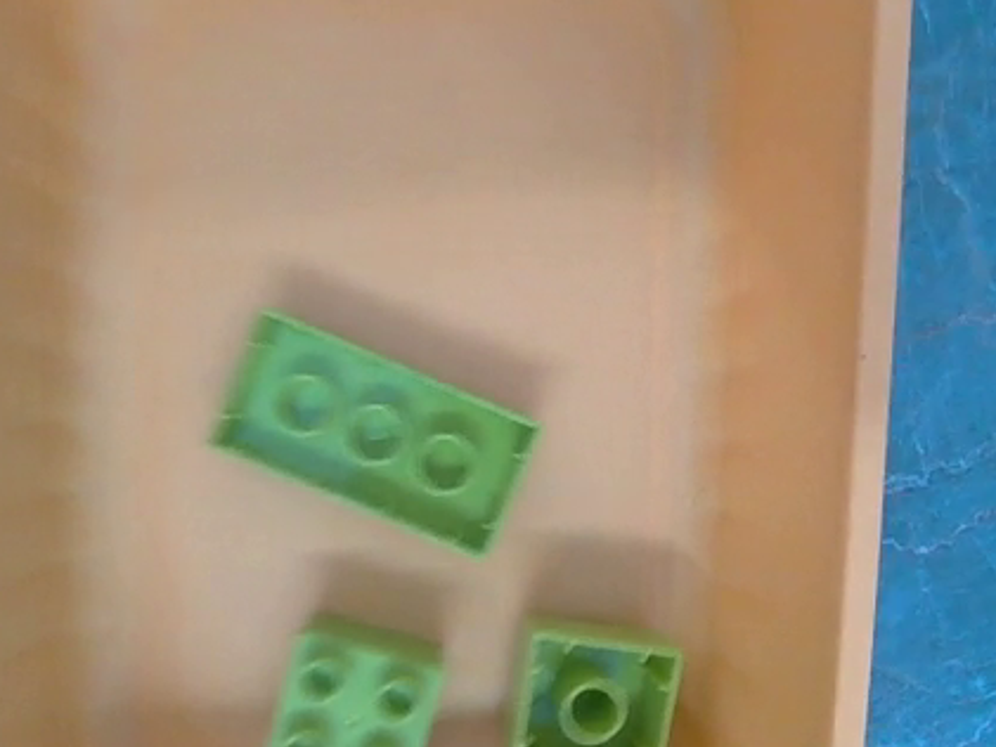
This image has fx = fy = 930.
- To push the lime green lego at 322,410 off the farther of the photo's left and right edges, which side of it do I poke, left or right?
- left
- If the arm reached for the image centre instead of the lime green lego at 322,410, which way would it need to shift to reach the lime green lego at 322,410, right or left?
- left
